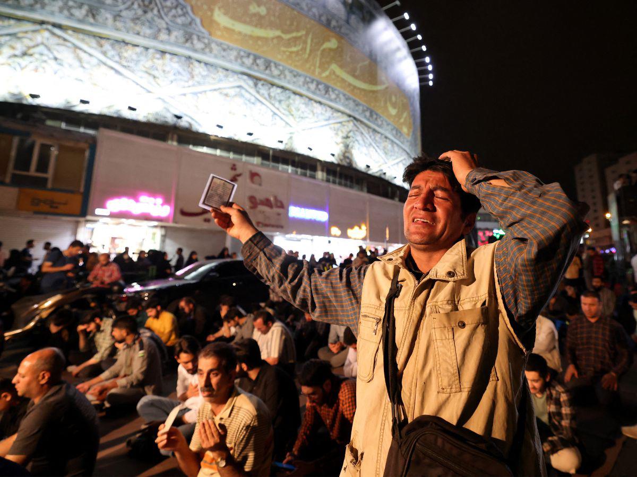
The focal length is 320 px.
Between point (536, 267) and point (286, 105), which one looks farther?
point (286, 105)

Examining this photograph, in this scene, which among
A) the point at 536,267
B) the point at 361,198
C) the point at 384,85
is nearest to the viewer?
the point at 536,267

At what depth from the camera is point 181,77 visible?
57.3 ft

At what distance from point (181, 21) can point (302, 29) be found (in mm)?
8520

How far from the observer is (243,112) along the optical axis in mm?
19281

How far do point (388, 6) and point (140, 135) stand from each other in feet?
87.9

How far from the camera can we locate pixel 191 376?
452 cm

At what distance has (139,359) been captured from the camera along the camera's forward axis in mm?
4988

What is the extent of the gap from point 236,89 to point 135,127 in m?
6.17

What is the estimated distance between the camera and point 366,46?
28.2 metres

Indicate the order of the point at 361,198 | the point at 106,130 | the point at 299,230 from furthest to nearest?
1. the point at 361,198
2. the point at 299,230
3. the point at 106,130

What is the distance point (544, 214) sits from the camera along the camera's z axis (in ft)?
3.40

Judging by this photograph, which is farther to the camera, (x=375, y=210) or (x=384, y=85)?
(x=384, y=85)

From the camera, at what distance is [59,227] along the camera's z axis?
13.3m

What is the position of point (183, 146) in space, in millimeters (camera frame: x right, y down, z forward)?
(-7151, -4903, 16922)

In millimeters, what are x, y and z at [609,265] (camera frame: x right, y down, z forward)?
(12216, 1149, 13438)

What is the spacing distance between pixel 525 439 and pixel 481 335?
43cm

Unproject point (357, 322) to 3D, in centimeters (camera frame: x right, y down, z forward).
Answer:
(18, 40, 151)

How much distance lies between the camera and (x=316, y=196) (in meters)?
20.6

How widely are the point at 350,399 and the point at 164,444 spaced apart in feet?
6.18

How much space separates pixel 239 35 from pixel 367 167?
1308cm

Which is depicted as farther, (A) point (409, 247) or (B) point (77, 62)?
(B) point (77, 62)

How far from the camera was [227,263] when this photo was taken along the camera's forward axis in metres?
9.32
